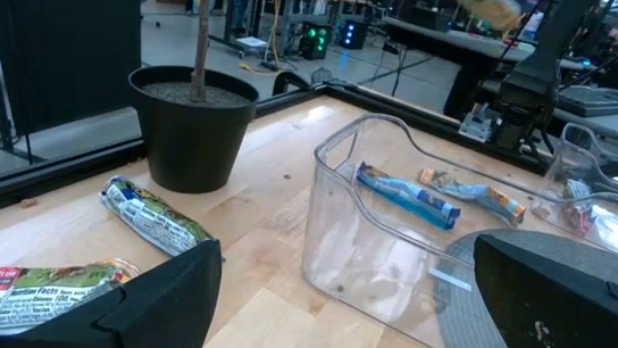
**what is distance of point (236, 5) to the camera
Use centimeters. Leave out the unit.**
466.4

**What's the camera depth reading for point (138, 182) in centimeters? Leave out the unit.**
37.7

**Tell me the distance from the camera to point (275, 171). Use centimeters. Leave out the unit.**
46.5

**Where along the depth axis is point (264, 192), counting from the camera in centimeters? Leave out the unit.**
41.7

**How far is point (89, 174) from where the picture was taken in centimeters? Leave out the unit.**
36.9

**How much more distant than point (550, 217) is point (450, 15) in centimeters? Leave out the unit.**
70.7

